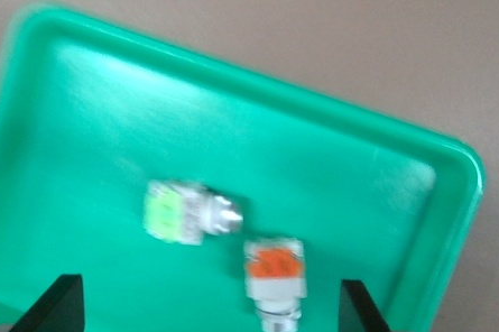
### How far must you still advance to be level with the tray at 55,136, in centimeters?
about 16.5 centimeters

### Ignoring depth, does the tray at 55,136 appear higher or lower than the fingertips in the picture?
higher

